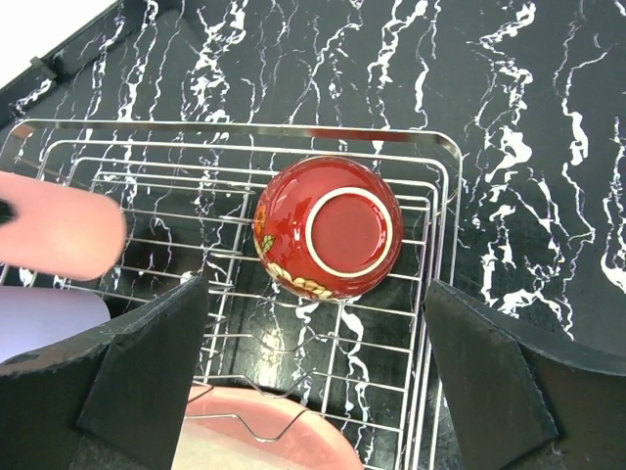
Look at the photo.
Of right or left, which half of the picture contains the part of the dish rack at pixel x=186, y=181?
left
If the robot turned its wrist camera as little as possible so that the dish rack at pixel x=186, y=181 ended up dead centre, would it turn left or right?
left
